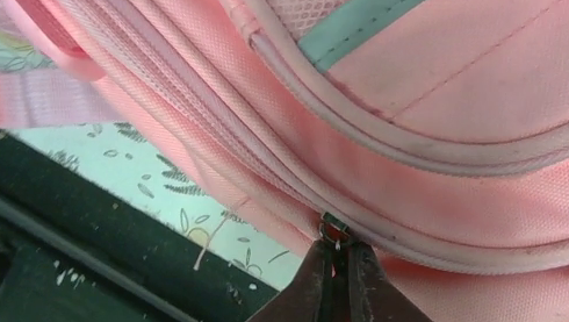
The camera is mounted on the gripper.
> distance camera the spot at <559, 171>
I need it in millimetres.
Roughly 126mm
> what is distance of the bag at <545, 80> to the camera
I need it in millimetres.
Roughly 117mm
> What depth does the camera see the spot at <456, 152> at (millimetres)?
Roughly 123mm
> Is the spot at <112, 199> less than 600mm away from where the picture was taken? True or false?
True
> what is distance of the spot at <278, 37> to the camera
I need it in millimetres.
Roughly 118mm
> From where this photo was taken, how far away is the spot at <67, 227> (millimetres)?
Roughly 261mm
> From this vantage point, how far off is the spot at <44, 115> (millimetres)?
Roughly 244mm
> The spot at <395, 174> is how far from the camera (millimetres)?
Roughly 131mm
